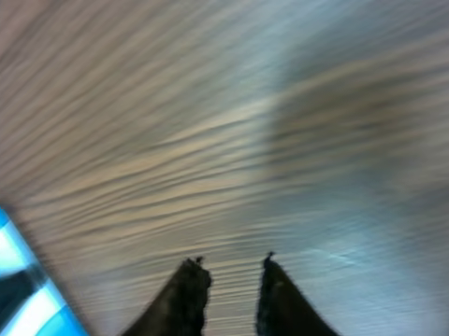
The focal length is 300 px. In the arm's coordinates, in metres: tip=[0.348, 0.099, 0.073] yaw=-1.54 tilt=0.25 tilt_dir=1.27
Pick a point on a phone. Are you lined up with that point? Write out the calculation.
Phone: at (2, 299)
Where the gripper would land: (273, 180)
Gap right in the picture ≈ -0.192 m
Gap up in the picture ≈ -0.105 m
Picture right, in the arm's axes = (cos(yaw), sin(yaw)) = (cos(-1.54), sin(-1.54)) = (0.031, -1.000)
Picture up, in the arm's axes = (-sin(yaw), cos(yaw)) = (1.000, 0.031)
Move = gap right × picture right + gap up × picture up = -0.192 × (0.031, -1.000) + (-0.105) × (1.000, 0.031) = (-0.111, 0.189) m
Target = tip + move = (0.348, 0.099) + (-0.111, 0.189) = (0.237, 0.288) m
Length of the move = √((-0.111)² + 0.189²) = 0.219 m
Lined up (within 0.02 m)? 0.219 ≥ 0.02, so no
